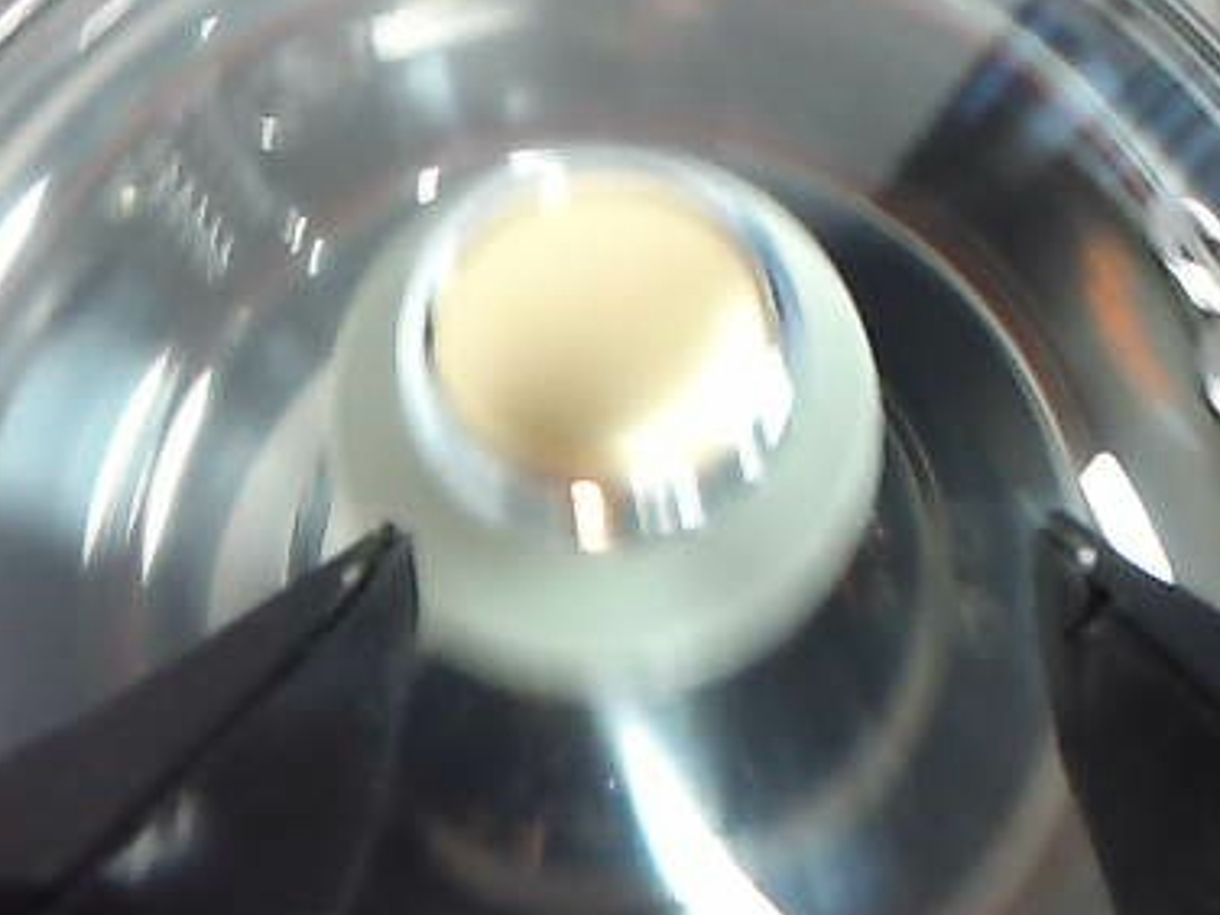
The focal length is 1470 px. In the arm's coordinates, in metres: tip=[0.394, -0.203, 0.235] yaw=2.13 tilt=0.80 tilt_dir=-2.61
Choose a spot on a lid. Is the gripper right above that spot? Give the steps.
Lid: at (653, 196)
Spot straight below the gripper: (716, 674)
Gap right in the picture ≈ -0.007 m
Gap up in the picture ≈ 0.051 m
Picture right, in the arm's axes = (cos(yaw), sin(yaw)) = (cos(2.13), sin(2.13)) = (-0.531, 0.848)
Picture up, in the arm's axes = (-sin(yaw), cos(yaw)) = (-0.848, -0.531)
Move = gap right · picture right + gap up · picture up = -0.007 · (-0.531, 0.848) + 0.051 · (-0.848, -0.531) = (-0.040, -0.033) m
Target = tip + move = (0.394, -0.203) + (-0.040, -0.033) = (0.354, -0.236) m
Distance to move = √((-0.040)² + (-0.033)²) = 0.052 m
Lined up (within 0.02 m)? 0.052 ≥ 0.02, so no
